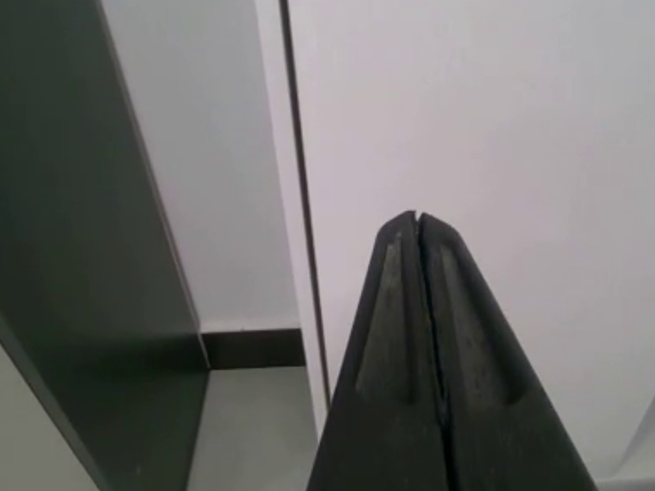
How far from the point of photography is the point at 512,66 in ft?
0.709

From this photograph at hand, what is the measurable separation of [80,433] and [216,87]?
0.893 feet

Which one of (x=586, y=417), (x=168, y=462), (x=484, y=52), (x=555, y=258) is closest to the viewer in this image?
(x=484, y=52)

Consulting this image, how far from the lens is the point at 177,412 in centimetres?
56.5

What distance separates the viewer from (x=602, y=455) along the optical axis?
1.308 ft

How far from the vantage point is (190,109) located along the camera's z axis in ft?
1.588

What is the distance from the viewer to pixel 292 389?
2.148ft

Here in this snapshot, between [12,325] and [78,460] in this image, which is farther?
[78,460]

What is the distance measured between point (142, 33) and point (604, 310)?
37.7 cm

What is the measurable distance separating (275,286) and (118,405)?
209 mm

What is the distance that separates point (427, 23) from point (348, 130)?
0.169 feet

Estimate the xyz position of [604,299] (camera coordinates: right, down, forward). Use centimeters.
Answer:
(14.8, 2.9, 29.7)

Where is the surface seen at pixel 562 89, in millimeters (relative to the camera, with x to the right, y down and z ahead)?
(92, -62, 222)

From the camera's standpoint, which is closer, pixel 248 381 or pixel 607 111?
pixel 607 111

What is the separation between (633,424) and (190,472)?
0.427 m

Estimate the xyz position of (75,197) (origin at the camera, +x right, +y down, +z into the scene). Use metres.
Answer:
(-0.163, -0.031, 0.389)

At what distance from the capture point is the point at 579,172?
0.807ft

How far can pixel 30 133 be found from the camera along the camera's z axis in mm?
339

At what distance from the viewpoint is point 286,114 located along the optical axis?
0.760ft

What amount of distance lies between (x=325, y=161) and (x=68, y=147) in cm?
21.5

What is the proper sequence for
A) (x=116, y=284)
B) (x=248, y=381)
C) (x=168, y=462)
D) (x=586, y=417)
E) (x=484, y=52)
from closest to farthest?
1. (x=484, y=52)
2. (x=586, y=417)
3. (x=116, y=284)
4. (x=168, y=462)
5. (x=248, y=381)

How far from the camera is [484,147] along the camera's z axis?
9.40 inches
